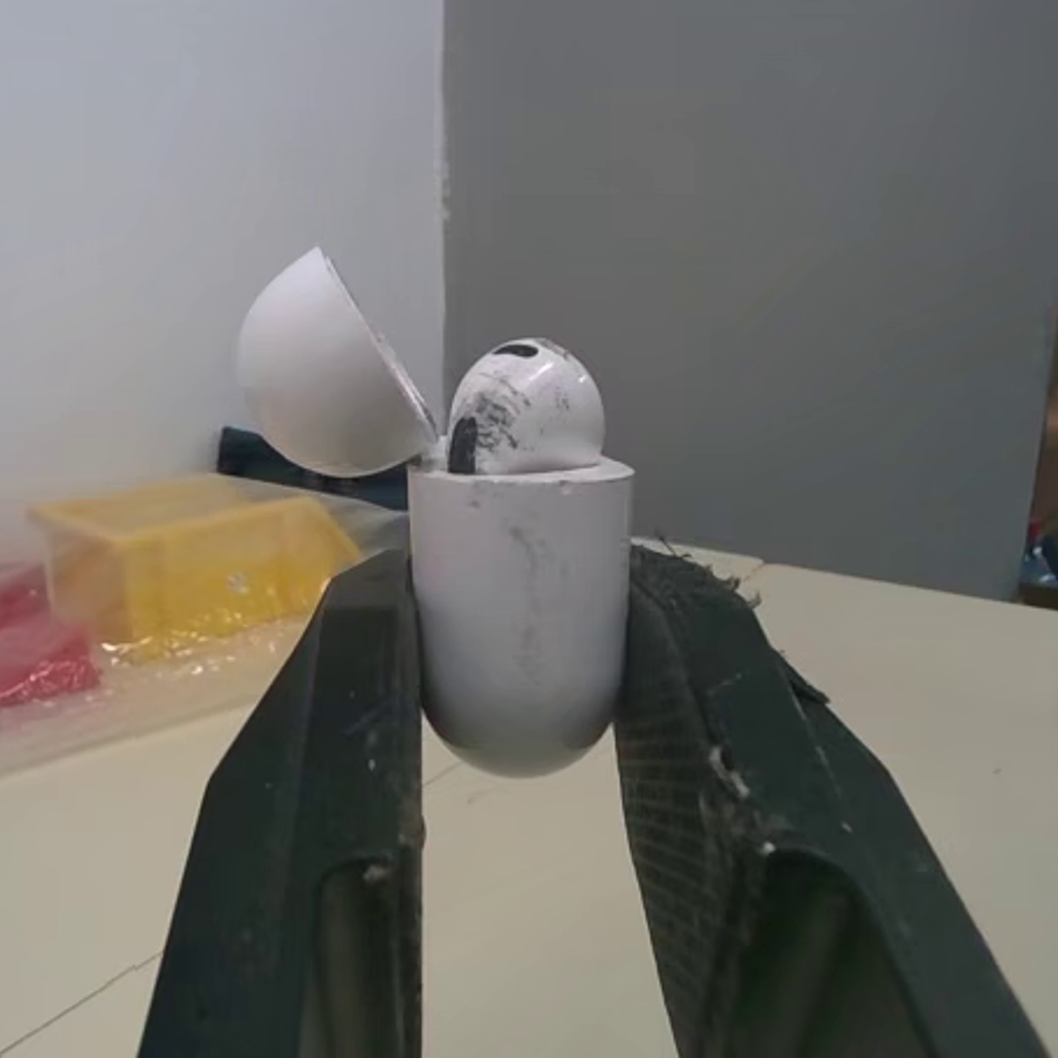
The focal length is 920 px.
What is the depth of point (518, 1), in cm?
86.4
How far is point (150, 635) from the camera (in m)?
0.517
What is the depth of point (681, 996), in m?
0.070
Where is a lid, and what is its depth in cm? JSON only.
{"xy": [332, 399], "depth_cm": 8.3}
